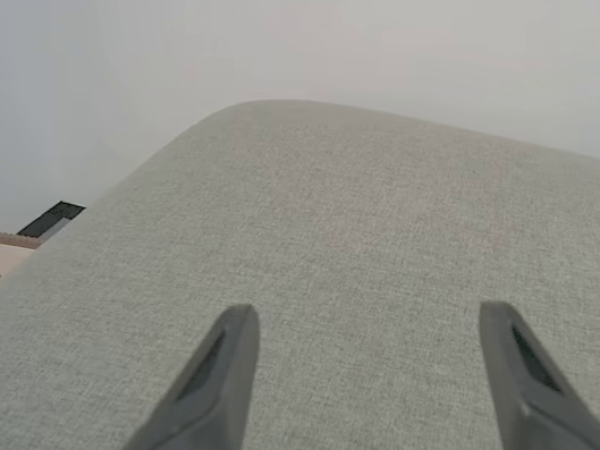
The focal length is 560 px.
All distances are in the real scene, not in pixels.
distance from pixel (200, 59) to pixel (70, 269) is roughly 46.1 cm
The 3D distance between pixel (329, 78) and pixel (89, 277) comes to 43.6 cm.
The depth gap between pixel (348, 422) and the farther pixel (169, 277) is 7.4 cm.
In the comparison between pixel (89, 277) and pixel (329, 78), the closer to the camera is pixel (89, 277).
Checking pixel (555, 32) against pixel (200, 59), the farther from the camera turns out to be pixel (200, 59).
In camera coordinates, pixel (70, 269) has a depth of 31.9 cm.
